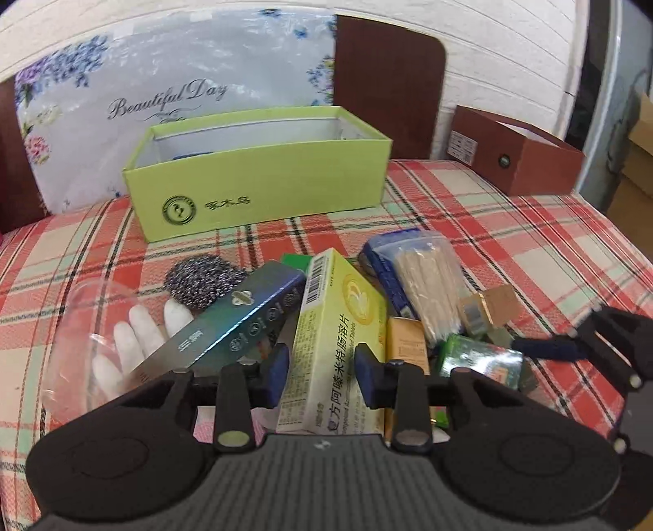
The spot at <143, 192> appears at a camera distance of 250 millimeters.
Depth-wise, of the spot at <421, 354> and the spot at <94, 230>, the nearer is the spot at <421, 354>.
Relative to the camera, the spot at <269, 376> sits at a depth of 102 millimeters.
The depth of the spot at <247, 128> is 385 millimeters.
